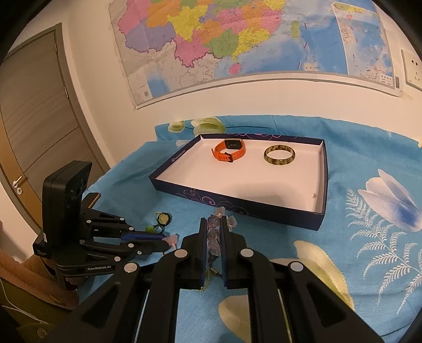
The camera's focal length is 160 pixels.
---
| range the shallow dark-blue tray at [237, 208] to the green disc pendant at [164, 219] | 11.3 cm. |
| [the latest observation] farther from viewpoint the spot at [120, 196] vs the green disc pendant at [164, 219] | The spot at [120, 196]. |
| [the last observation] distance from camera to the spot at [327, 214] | 16.8 cm. |
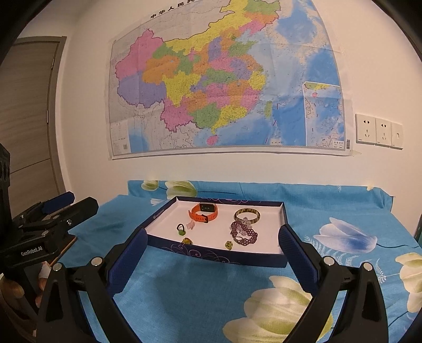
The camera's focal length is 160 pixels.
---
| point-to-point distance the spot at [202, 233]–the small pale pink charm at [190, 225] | 3.8 cm. |
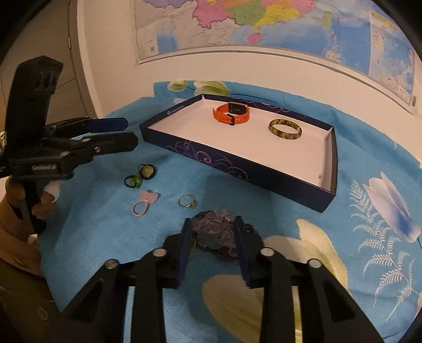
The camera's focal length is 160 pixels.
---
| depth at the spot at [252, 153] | 22.0 cm. |
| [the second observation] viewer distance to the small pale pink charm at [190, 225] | 35.5 cm. |
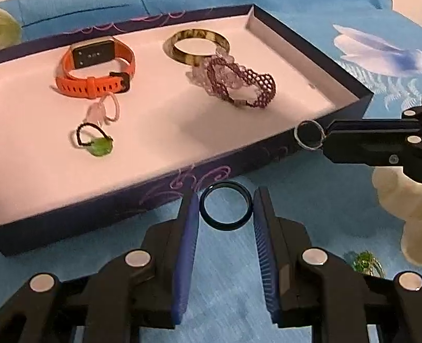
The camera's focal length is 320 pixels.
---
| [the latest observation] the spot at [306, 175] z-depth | 21.9 cm. |
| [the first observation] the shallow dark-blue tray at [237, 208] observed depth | 20.8 cm. |
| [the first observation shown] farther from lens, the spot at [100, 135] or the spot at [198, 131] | The spot at [100, 135]. |
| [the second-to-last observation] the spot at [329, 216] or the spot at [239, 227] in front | The spot at [239, 227]. |
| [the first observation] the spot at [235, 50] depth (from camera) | 29.5 cm. |
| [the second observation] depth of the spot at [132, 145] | 59.0 cm. |
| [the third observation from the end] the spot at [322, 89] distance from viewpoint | 32.2 cm. |
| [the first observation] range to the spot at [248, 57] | 29.5 cm. |
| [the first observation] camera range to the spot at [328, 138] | 28.9 cm. |
